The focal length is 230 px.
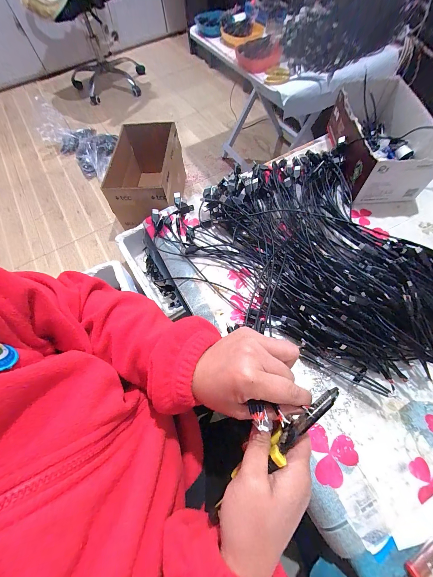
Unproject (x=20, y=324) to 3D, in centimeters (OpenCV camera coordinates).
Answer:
(-17.6, 3.3, 21.0)

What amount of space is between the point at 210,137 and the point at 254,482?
1.69m

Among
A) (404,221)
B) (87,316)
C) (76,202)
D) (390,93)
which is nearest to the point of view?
(87,316)

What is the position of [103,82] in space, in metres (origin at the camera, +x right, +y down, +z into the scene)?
(-0.764, -1.397, 1.586)

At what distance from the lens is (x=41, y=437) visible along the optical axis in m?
0.17

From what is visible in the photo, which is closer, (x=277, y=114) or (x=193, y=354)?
(x=193, y=354)

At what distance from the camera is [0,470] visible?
150 mm

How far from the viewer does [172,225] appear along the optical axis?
0.48m

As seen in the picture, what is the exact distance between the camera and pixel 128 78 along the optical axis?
1.63 meters

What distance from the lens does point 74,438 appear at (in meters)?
0.18

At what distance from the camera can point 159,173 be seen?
124.9 centimetres

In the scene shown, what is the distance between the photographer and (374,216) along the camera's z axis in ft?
1.49

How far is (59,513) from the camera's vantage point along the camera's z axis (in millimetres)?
155

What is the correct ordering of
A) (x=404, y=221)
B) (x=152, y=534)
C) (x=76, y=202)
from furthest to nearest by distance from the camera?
(x=76, y=202) > (x=404, y=221) > (x=152, y=534)

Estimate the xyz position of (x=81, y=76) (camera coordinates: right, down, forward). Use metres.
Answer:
(-0.955, -1.503, 1.659)

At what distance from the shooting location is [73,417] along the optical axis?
193 mm

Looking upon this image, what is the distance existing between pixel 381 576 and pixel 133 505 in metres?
0.28

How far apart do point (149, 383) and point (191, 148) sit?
151.3 cm

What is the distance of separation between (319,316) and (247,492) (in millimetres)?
229

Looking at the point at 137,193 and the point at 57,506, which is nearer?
the point at 57,506

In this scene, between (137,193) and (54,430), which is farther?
(137,193)

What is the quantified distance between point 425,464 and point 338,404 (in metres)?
0.11

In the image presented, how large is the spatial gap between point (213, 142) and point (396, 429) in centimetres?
153.0
